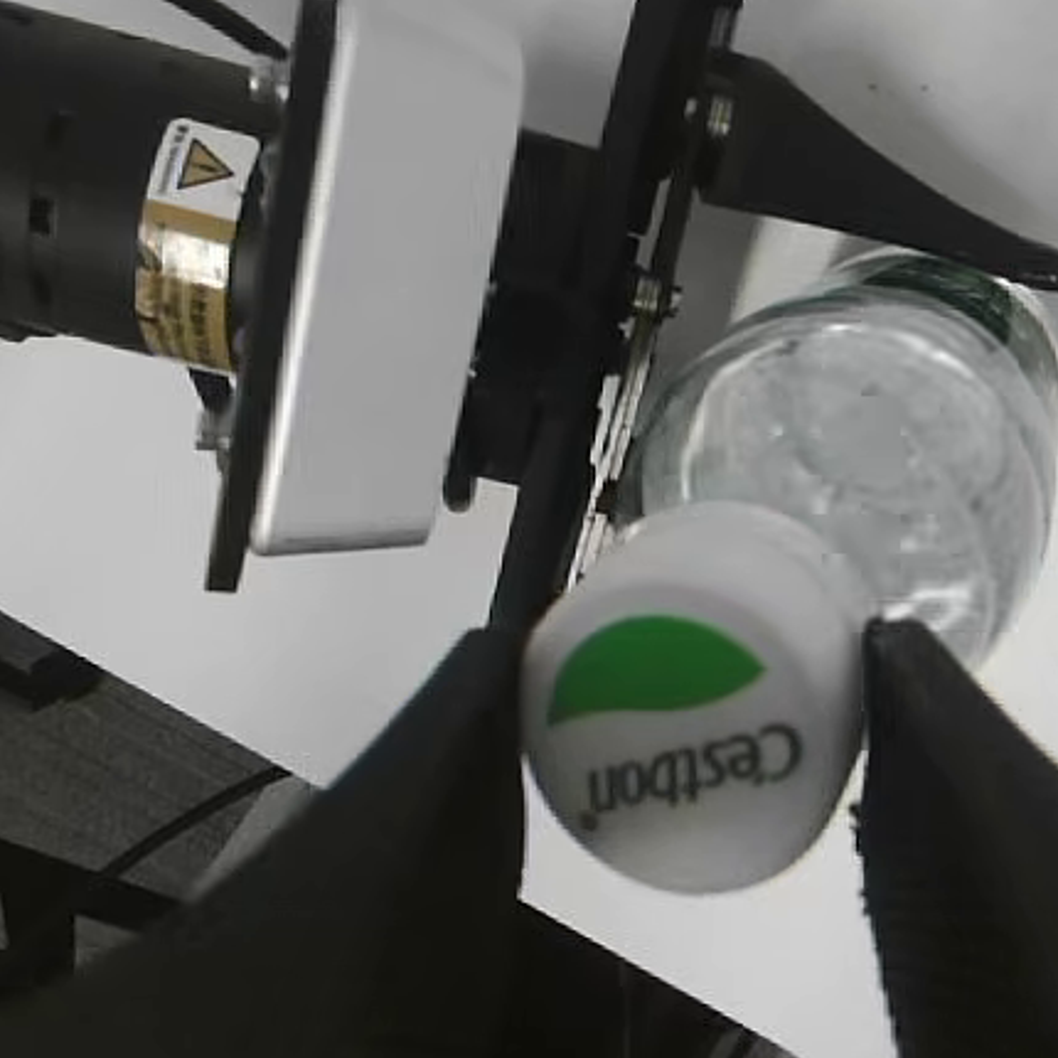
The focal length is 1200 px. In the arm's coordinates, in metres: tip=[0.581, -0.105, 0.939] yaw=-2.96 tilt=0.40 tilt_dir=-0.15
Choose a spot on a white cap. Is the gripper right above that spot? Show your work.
White cap: pixel (692, 722)
Going straight down, the gripper lands at: (697, 722)
Offset right in the picture ~ 0.004 m
Offset up in the picture ~ 0.007 m
Picture right, in the arm's axes = (cos(yaw), sin(yaw)) = (cos(-2.96), sin(-2.96)) = (-0.984, -0.181)
Picture up, in the arm's axes = (-sin(yaw), cos(yaw)) = (0.181, -0.984)
Move = offset right * picture right + offset up * picture up = 0.004 * (-0.984, -0.181) + 0.007 * (0.181, -0.984) = (-0.003, -0.008) m
Target = tip + move = (0.581, -0.105) + (-0.003, -0.008) = (0.578, -0.113) m
Length of the move = sqrt((-0.003)**2 + (-0.008)**2) = 0.009 m
Lined up (within 0.02 m)? 0.009 < 0.02, so yes
